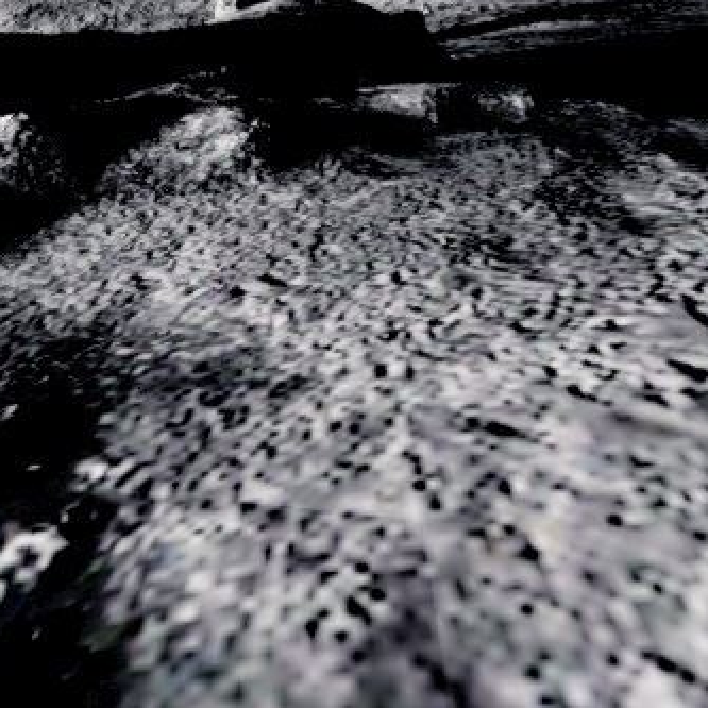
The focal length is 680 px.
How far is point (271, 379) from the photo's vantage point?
1431 millimetres

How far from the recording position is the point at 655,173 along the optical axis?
2.12m

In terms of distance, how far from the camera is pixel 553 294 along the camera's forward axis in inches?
59.9

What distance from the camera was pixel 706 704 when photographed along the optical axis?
0.76 m

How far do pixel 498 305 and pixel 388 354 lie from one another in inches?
11.2

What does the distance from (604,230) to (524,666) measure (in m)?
1.26

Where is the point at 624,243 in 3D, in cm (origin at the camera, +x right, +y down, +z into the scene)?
(66, -28, 169)

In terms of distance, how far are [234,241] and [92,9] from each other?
75.7 m

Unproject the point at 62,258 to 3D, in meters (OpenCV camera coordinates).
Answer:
(-0.99, -0.33, 2.23)

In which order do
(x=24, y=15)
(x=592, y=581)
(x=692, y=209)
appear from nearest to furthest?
(x=592, y=581) < (x=692, y=209) < (x=24, y=15)

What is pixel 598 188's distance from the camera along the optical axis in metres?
2.08

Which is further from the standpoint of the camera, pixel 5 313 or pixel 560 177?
pixel 560 177

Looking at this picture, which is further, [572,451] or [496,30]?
[496,30]

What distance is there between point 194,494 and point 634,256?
1.12 metres

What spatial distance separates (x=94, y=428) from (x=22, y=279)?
3.37 feet

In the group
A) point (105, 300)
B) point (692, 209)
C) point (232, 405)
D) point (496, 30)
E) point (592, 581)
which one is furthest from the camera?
point (496, 30)

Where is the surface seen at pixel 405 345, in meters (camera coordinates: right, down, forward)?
(0.10, -0.03, 1.44)

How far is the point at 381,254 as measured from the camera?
187 centimetres

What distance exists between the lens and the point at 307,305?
5.54ft

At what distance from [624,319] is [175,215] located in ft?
5.43

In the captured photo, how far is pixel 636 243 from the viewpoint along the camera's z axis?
5.49ft

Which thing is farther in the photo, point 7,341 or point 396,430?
point 7,341

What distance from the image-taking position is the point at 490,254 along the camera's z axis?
1.76 metres
